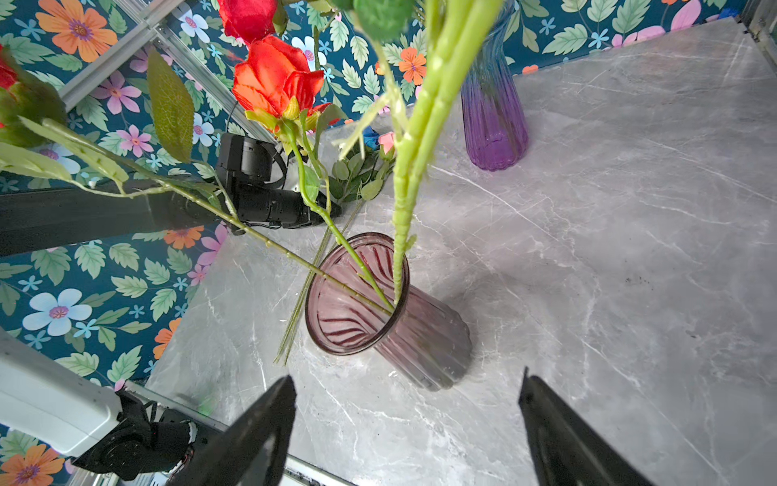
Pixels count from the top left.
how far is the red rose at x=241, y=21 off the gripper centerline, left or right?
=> 5.8 in to the left.
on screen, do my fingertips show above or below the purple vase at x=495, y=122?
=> Below.
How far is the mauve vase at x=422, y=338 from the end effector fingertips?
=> 6.8 in.
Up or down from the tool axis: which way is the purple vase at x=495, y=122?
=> Up.
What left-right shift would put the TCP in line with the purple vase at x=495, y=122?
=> 5.5 in to the right.
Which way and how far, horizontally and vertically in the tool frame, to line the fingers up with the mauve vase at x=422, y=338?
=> 0.7 in to the right, 4.5 in down.
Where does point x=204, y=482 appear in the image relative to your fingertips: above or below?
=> Below.
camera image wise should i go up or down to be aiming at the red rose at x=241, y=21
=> Up.
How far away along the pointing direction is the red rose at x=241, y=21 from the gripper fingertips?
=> 9.5 in.
